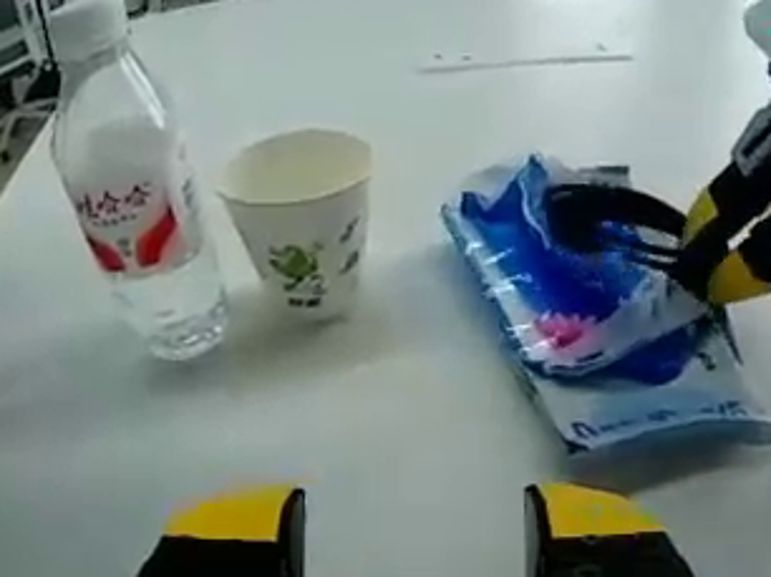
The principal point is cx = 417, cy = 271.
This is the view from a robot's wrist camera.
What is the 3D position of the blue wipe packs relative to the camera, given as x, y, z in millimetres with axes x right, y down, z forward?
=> [82, 29, 244]
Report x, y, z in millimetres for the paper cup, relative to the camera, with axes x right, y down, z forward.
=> [-52, -16, 225]
